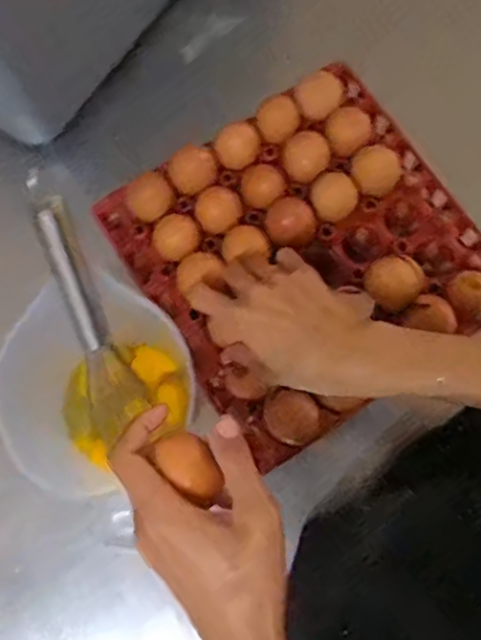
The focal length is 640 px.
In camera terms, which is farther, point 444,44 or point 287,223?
point 444,44

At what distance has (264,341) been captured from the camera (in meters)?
0.463

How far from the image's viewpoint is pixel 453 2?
602 mm

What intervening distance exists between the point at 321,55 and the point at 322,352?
443 mm

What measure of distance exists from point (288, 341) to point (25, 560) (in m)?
0.344

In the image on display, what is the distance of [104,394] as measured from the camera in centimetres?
56.9

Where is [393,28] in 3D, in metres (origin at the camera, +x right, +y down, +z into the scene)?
(0.161, -0.308, 0.662)

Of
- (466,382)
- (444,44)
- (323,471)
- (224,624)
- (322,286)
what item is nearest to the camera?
(224,624)

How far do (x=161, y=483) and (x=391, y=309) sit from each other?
259 millimetres

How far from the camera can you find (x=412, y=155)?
600 millimetres

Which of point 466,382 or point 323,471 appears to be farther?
point 323,471

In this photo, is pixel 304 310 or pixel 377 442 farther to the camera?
pixel 377 442

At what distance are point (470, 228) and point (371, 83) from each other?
240mm

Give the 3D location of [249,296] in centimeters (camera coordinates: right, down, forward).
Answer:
(0.6, -1.8, 47.8)

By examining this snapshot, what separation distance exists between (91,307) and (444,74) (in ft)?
1.436

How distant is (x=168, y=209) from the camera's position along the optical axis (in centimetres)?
57.6

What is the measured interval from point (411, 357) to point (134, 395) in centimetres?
25.8

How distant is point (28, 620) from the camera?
0.602 metres

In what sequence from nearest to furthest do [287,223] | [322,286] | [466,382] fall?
[466,382], [322,286], [287,223]

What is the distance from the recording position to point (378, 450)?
2.258ft

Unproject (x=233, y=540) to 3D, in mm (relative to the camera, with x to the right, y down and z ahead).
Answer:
(-4, 123, 368)

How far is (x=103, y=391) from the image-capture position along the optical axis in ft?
1.869

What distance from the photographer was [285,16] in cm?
73.6
